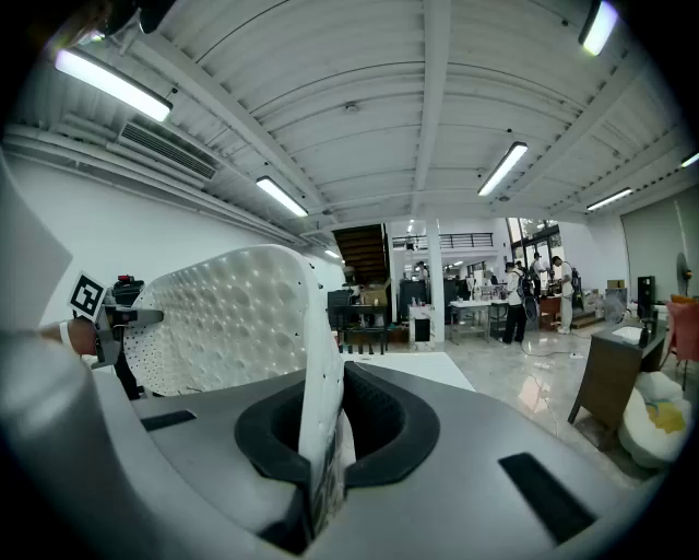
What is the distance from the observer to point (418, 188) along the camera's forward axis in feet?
7.39

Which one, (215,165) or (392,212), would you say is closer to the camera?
(215,165)

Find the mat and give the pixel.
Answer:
(224,318)

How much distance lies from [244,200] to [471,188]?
405.8 cm

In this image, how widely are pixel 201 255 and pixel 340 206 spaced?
2.63m

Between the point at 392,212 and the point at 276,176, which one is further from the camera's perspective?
the point at 392,212

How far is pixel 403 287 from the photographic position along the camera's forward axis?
3.42 meters

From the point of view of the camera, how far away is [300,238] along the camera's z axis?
4158 millimetres

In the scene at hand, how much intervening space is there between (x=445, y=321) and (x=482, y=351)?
107.6 cm

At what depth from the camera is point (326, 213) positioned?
2.66 meters

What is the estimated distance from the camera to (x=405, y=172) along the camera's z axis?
2.14 meters

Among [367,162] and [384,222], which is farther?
[384,222]

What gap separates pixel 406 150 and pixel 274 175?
1.81m

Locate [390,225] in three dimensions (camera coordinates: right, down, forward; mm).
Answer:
(990, -1268, 3621)

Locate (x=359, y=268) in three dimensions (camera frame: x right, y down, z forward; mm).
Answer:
(386, -388, 5033)

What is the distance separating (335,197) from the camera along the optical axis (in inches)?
110.78

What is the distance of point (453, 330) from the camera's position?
117.85 inches

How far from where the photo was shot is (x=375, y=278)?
16.411ft
